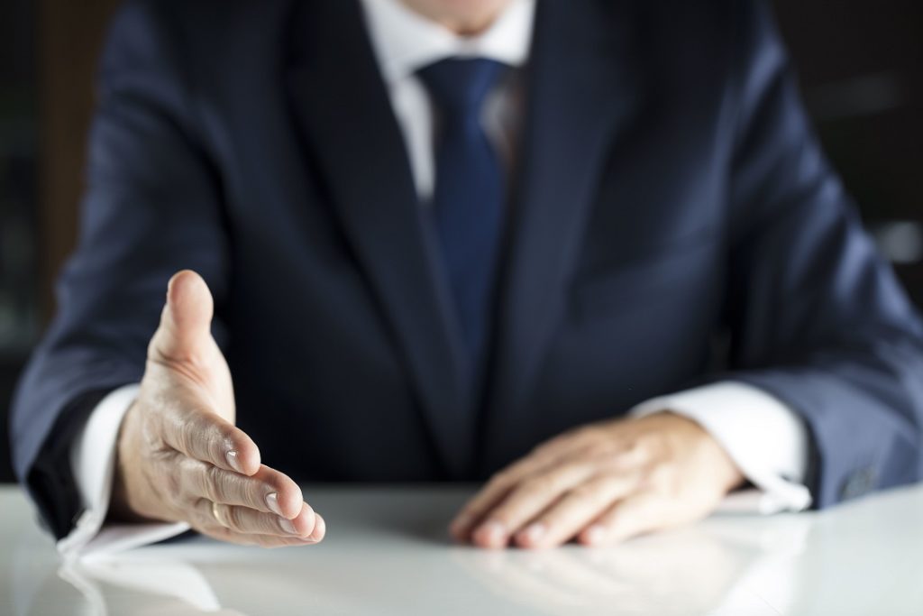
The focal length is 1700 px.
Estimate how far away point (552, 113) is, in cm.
124.5
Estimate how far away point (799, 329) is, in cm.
124.5
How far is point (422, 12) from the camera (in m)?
1.275
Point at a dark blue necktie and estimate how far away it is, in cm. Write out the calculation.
Location: (468, 194)
Edges: (457, 59), (476, 372)
Apparent size = √((476 - 457)² + (372 - 59)²) = 314 px
Real size ≈ 23.0 cm
Distance = focal length · real size / apparent size = 1700 · 23.0 / 314 = 124.5 cm
